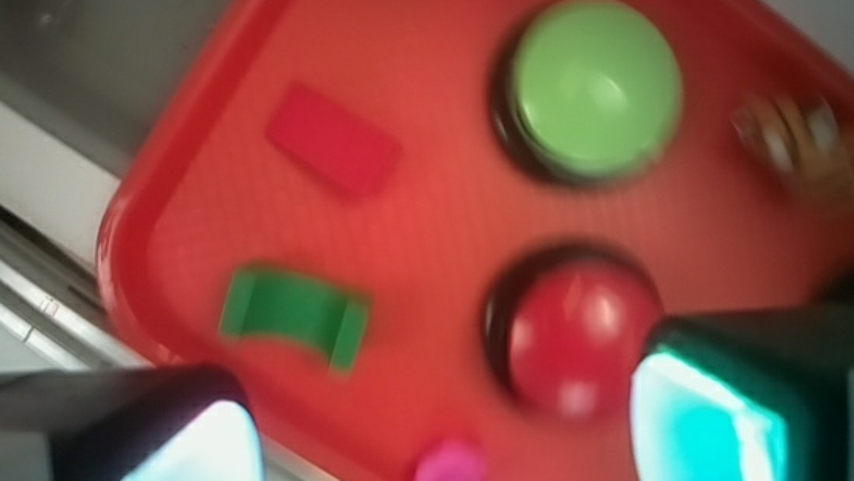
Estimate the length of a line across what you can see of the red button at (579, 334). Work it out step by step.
Actual size ≈ 7.3 cm
Edge pixels: (551, 411), (607, 262)
Size in pixels = √((607 − 551)² + (411 − 262)²) = 159 px
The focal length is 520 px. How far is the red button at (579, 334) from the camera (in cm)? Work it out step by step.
Depth = focal length × actual size / size in pixels = 520 × 7.3 / 159 = 23.9 cm
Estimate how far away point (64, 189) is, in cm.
24.8
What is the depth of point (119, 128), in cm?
25.2
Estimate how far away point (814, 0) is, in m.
0.247
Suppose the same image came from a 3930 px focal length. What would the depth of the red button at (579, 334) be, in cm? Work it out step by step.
Depth = focal length × actual size / size in pixels = 3930 × 7.3 / 159 = 180.4 cm
